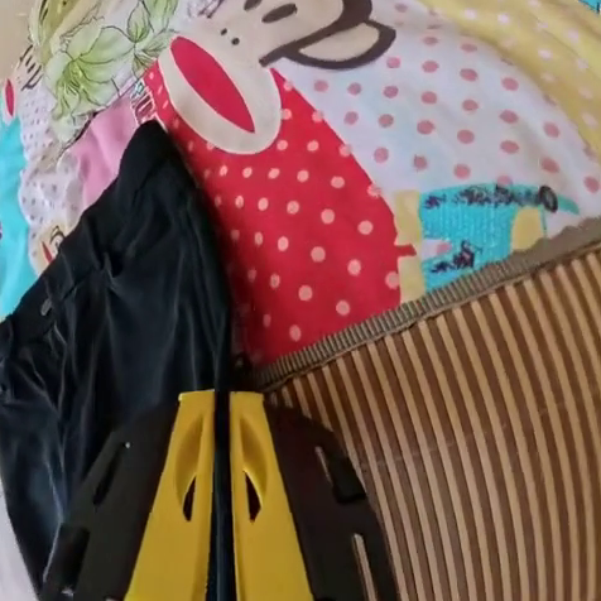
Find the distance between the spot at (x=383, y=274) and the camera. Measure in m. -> 0.136 m
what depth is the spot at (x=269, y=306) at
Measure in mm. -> 152 mm
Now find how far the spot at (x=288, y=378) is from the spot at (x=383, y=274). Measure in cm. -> 5.5 cm
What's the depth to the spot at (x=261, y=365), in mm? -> 149 mm
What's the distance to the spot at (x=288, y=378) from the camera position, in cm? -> 14.2 cm
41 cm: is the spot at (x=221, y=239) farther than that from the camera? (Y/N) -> N
